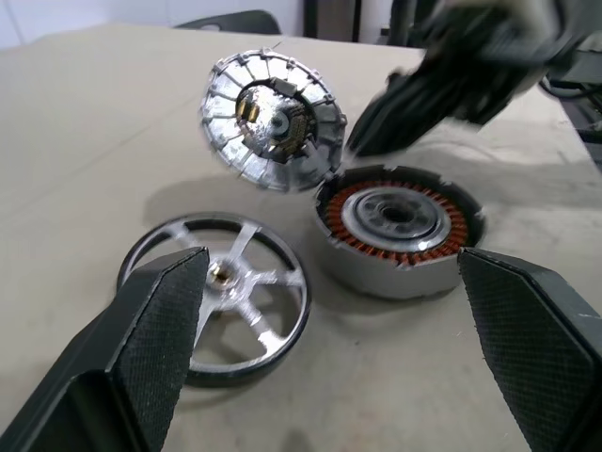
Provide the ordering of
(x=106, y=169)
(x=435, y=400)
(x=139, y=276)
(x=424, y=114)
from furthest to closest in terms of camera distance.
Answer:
1. (x=106, y=169)
2. (x=424, y=114)
3. (x=435, y=400)
4. (x=139, y=276)

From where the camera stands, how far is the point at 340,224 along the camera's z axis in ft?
0.56

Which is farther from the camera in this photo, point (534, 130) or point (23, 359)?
point (534, 130)

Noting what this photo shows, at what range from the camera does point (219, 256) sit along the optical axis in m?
0.16

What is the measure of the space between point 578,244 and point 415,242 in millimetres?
101

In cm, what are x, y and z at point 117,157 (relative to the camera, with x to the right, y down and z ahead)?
(-12.9, -4.9, 25.7)

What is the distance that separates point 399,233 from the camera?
166mm

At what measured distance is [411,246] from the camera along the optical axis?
0.16m

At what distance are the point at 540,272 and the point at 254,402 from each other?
94 mm

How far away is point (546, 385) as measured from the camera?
0.208 ft

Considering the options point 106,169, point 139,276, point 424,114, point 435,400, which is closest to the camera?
point 139,276

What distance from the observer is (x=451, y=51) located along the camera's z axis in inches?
6.72

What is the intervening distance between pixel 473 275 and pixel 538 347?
30 mm

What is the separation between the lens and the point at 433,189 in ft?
0.63

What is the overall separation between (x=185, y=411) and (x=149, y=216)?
4.52 inches

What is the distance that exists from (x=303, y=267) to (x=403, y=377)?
0.06 meters

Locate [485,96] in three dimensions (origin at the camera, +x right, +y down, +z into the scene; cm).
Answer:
(9.2, -6.6, 18.3)

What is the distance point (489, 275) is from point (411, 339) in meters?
0.07

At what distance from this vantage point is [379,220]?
17.2cm

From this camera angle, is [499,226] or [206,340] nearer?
[206,340]

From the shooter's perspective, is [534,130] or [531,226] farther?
[534,130]

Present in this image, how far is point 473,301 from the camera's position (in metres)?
0.10

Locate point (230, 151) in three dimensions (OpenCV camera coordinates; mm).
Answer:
(-34, -37, 179)
